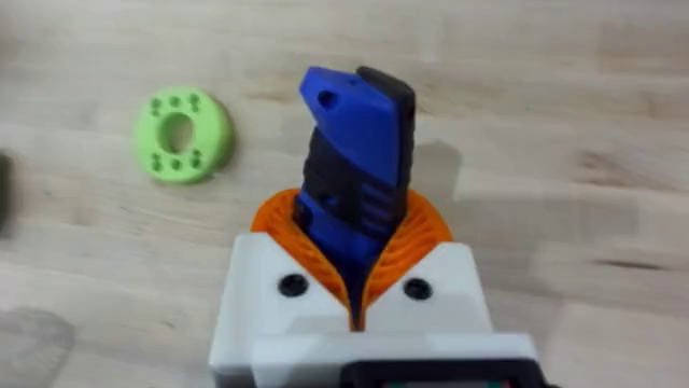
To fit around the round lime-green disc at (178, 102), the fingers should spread 3.5 inches.
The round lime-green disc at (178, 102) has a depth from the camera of 14.7 inches.
